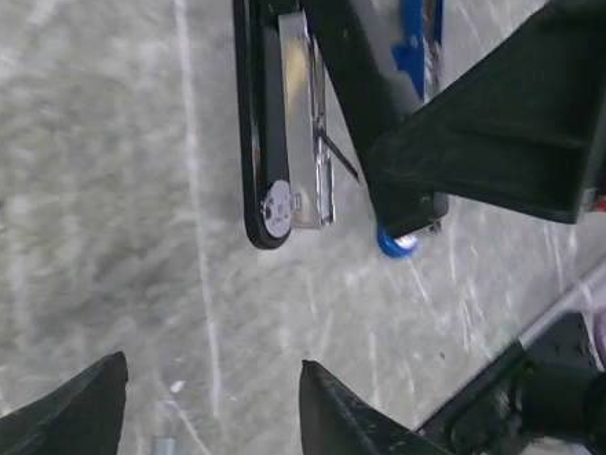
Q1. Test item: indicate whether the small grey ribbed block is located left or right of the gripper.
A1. left

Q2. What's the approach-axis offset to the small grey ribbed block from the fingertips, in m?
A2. 0.054 m

